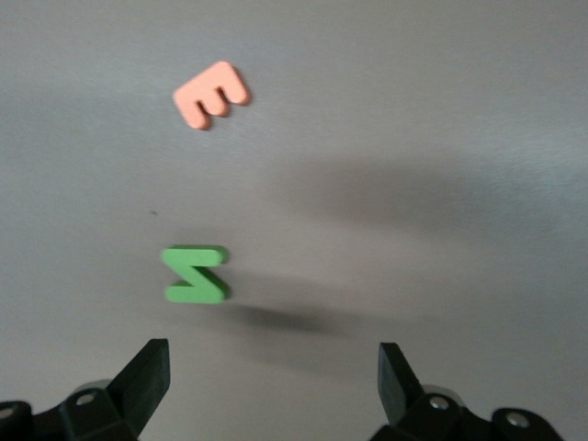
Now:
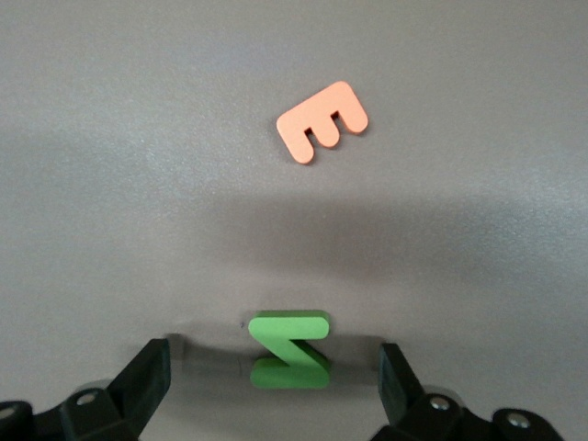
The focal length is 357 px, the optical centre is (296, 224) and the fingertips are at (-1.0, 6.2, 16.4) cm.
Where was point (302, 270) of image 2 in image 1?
[203, 213]
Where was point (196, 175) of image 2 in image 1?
[120, 137]
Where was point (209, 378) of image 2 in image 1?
[137, 293]
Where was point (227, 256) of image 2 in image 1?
[146, 201]
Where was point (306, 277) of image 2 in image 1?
[206, 219]
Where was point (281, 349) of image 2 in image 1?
[186, 273]
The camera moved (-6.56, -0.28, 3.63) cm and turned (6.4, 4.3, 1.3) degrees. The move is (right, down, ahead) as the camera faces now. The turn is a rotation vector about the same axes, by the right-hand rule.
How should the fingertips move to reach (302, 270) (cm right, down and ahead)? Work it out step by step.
Same point in image 1: (203, 213)
Lens distortion: small
Corrected for the turn = (203, 213) rotated by (-6.4, -4.3, -1.3) degrees = (174, 256)
Disparity in x = 174 - 302 = -128 px
Pixels from centre = 174 - 296 = -122 px
Depth = (focal length * move right - pixels from centre * move ahead) / disparity = (357 * (-6.56) - (-122) * 3.63) / (-128) = (-2341.92 - (-442.86)) / (-128) = -1899.06 / (-128) = 14.8 cm
Right of the camera = (x - centre x) * depth / focal length = (302 - 296) * 14.8 / 357 = 0.2 cm
Down from the camera = (y - centre y) * depth / focal length = (270 - 224) * 14.8 / 357 = 1.9 cm
From the fingertips = (right, down, depth) - fingertips = (0.2, 1.9, 14.8) - (-1.0, 6.2, 16.4) = (1.2, -4.3, -1.6) cm
Would the fingertips close on that exact spot? no
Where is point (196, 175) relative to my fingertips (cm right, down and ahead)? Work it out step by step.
Same point in image 1: (120, 137)
Lens distortion: small
Corrected for the turn = (120, 137) rotated by (-6.4, -4.3, -1.3) degrees = (88, 180)
Disparity in x = 88 - 196 = -108 px
Pixels from centre = 88 - 296 = -208 px
Depth = (focal length * move right - pixels from centre * move ahead) / disparity = (357 * (-6.56) - (-208) * 3.63) / (-108) = (-2341.92 - (-755.04)) / (-108) = -1586.88 / (-108) = 14.7 cm
Right of the camera = (x - centre x) * depth / focal length = (196 - 296) * 14.7 / 357 = -4.1 cm
Down from the camera = (y - centre y) * depth / focal length = (175 - 224) * 14.7 / 357 = -2.0 cm
From the fingertips = (right, down, depth) - fingertips = (-4.1, -2.0, 14.7) - (-1.0, 6.2, 16.4) = (-3.1, -8.2, -1.7) cm
Would the fingertips close on that exact spot? no
